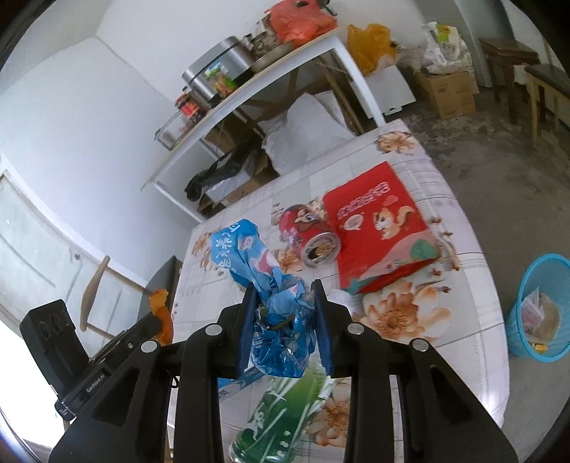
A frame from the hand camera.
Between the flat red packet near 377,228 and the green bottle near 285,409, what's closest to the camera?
The green bottle.
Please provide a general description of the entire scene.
The view shows a black gripper above a table with a floral-patterned covering, on which several pieces of packaging and containers are lying. In the background there is a cluttered white shelf holding pots and bags, with a cardboard box and wooden stools on a grey floor nearby.
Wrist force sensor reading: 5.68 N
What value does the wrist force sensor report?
5.68 N
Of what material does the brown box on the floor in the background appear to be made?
The brown box appears to be made of cardboard.
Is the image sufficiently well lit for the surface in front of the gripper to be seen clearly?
Yes, the image is well lit, and the surface in front of the gripper is clearly visible.
